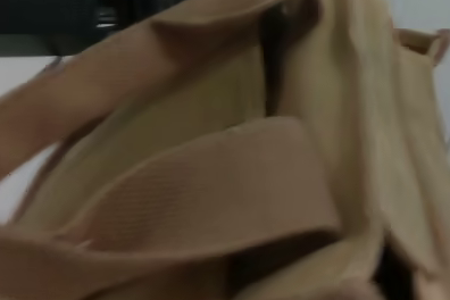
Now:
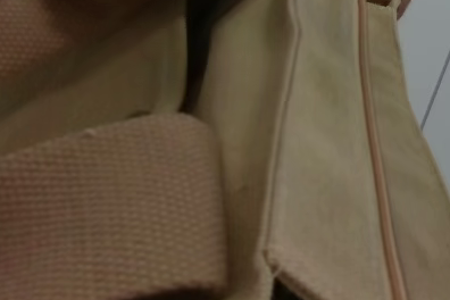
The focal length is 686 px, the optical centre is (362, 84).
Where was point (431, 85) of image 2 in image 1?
out of view
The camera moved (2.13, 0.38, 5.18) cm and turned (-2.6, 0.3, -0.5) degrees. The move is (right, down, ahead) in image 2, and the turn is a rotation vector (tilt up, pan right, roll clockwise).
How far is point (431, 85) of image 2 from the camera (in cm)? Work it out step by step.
Match in image 1: out of view, so can't triangulate
Estimated depth ≈ 64.9 cm
